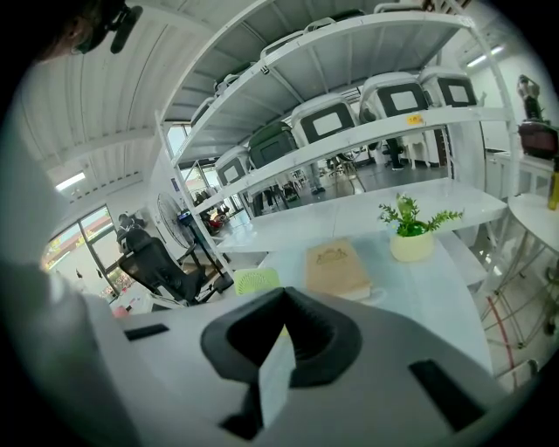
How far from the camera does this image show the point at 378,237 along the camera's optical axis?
42.2 cm

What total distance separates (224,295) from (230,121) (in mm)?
1868

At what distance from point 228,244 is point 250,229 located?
262mm

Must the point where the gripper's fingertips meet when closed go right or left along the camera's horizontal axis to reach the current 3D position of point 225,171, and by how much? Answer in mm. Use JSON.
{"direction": "left", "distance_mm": 410}

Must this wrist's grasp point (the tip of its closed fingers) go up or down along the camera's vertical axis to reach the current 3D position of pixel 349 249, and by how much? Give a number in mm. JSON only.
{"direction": "down", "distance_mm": 31}

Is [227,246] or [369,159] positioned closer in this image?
[227,246]

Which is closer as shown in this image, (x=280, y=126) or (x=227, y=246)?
(x=280, y=126)

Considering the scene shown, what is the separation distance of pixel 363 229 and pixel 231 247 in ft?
2.84

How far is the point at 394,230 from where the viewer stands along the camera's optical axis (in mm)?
267

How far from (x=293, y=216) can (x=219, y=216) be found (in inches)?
156.00

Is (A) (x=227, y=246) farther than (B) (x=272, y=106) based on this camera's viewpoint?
Yes

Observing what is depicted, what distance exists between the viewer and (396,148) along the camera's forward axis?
96.66 inches

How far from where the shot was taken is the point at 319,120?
1.716 ft

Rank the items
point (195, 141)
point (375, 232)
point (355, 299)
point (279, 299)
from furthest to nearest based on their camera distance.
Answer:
point (195, 141)
point (375, 232)
point (355, 299)
point (279, 299)

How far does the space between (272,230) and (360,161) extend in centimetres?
459.9

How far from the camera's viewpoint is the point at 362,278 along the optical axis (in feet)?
0.86

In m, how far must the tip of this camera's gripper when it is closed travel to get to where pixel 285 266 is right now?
0.41

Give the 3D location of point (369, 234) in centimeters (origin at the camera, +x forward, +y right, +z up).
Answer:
(46.8, 33.0, -5.1)

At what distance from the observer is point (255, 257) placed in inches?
83.73

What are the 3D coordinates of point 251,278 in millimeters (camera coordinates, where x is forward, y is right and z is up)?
(291, -79, -134)

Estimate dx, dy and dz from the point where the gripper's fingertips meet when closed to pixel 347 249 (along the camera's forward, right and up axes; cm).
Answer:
(27.3, 19.7, -3.2)

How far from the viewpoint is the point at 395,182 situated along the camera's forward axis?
1989 mm

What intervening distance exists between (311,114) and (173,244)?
392.4 centimetres

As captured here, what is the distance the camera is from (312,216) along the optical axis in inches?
35.74

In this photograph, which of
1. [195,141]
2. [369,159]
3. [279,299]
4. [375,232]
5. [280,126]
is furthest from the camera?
[369,159]

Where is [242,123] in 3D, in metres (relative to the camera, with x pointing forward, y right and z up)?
(0.807, -0.316, 0.721)

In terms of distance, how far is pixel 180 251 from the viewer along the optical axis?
9.475 feet
